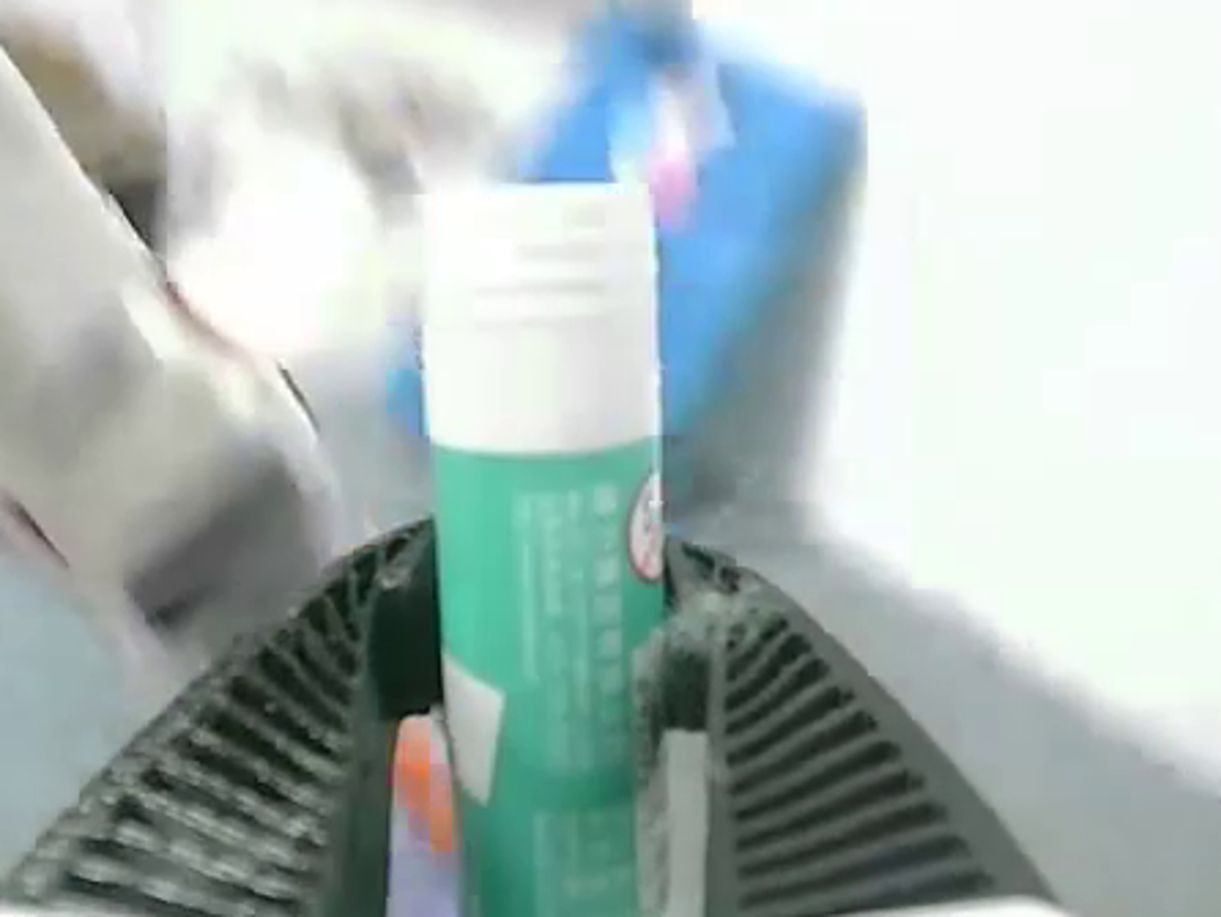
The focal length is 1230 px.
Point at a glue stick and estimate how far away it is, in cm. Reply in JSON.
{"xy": [540, 354], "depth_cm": 10.3}
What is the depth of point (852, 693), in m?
0.101
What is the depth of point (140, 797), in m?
0.086
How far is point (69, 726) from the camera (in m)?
0.466
